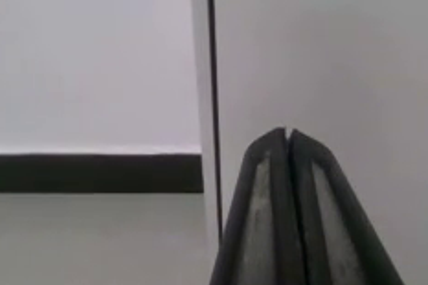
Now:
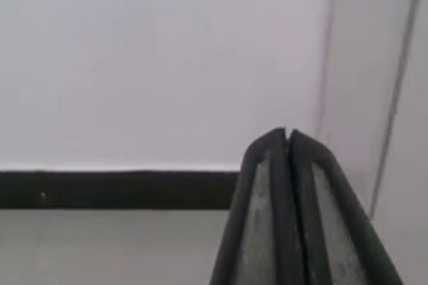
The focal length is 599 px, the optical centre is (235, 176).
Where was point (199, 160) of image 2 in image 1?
[91, 144]
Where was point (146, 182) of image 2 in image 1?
[36, 168]
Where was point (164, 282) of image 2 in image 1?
[51, 275]
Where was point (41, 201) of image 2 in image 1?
out of view
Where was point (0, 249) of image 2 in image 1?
out of view
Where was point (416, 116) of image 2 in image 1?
[239, 122]
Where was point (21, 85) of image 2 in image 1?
out of view
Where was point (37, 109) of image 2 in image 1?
out of view
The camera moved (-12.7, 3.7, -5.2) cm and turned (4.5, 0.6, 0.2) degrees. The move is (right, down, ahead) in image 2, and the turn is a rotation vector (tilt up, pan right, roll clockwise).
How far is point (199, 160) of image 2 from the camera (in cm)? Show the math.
In image 1: (91, 144)
Lens distortion: small
Without the rotation = (91, 144) rotated by (-4.5, -0.6, -0.2) degrees = (84, 192)
Parallax in x = 84 - 199 = -115 px
Pixels from centre = 84 - 235 = -151 px
Depth = (focal length * move right - pixels from centre * move ahead) / parallax = (599 * (-12.7) - (-151) * (-5.2)) / (-115) = (-7607.3 - 785.2) / (-115) = -8392.5 / (-115) = 73.0 cm
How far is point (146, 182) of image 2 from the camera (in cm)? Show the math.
In image 1: (36, 168)
Lens distortion: small
Without the rotation = (36, 168) rotated by (-4.5, -0.6, -0.2) degrees = (29, 216)
Parallax in x = 29 - 146 = -117 px
Pixels from centre = 29 - 235 = -206 px
Depth = (focal length * move right - pixels from centre * move ahead) / parallax = (599 * (-12.7) - (-206) * (-5.2)) / (-117) = (-7607.3 - 1071.2) / (-117) = -8678.5 / (-117) = 74.2 cm
